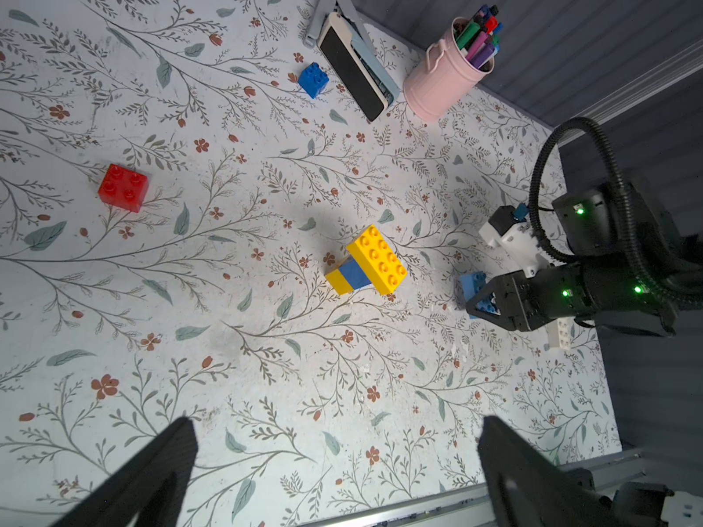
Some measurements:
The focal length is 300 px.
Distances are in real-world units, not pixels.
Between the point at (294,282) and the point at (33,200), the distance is 25.3 centimeters.
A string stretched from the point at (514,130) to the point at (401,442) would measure 68.5 centimeters.
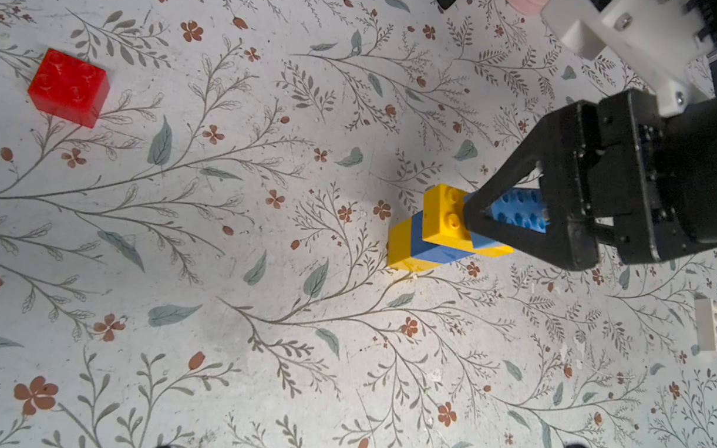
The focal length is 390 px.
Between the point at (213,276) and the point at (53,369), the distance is 9.9 centimeters.
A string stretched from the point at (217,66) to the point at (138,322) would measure 18.6 centimeters.
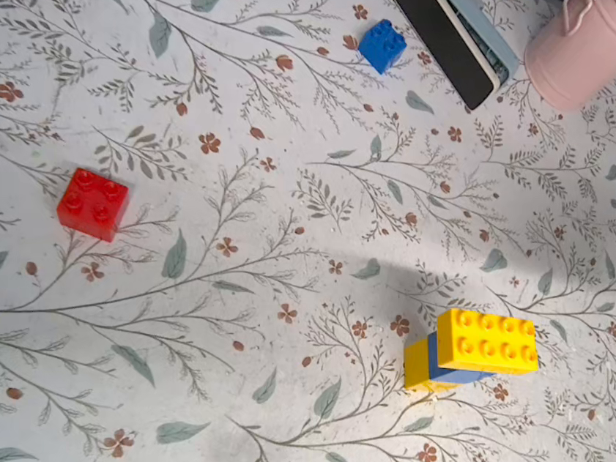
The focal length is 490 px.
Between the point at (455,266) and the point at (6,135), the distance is 34.2 centimeters.
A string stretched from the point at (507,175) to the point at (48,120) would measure 39.4 centimeters.
